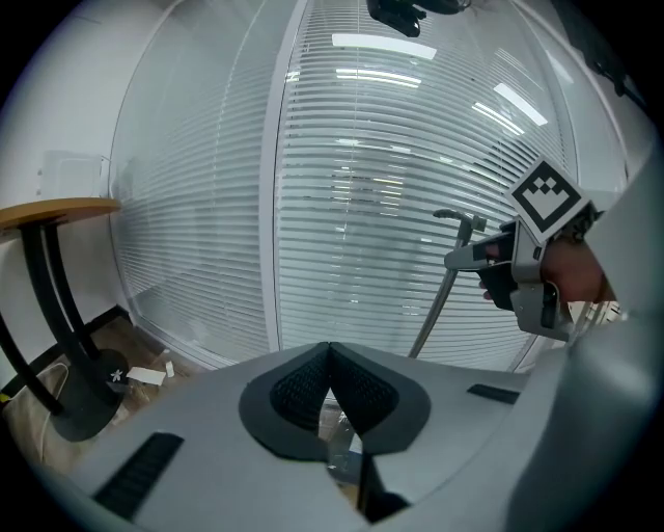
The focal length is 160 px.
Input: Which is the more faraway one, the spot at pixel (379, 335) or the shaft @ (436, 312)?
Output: The spot at pixel (379, 335)
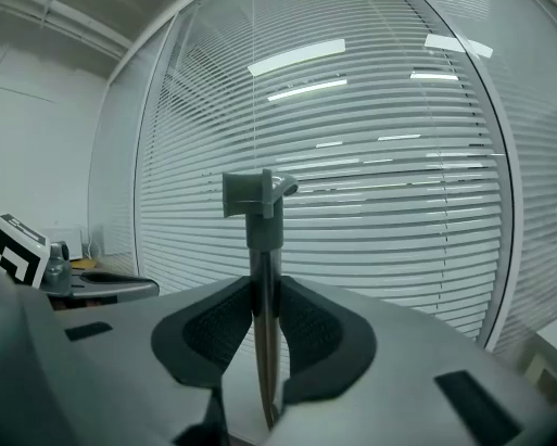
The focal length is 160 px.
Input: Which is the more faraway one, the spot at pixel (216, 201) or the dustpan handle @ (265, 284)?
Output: The spot at pixel (216, 201)
